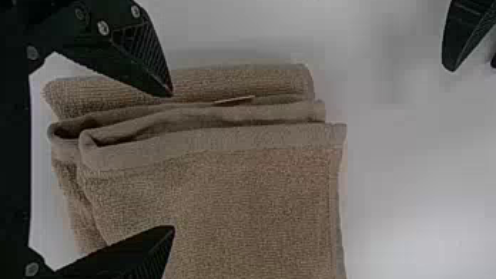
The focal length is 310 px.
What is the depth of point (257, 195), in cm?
22.7
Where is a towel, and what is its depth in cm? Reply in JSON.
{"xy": [213, 161], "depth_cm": 21.4}
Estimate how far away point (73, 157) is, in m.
0.20
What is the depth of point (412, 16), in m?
0.27
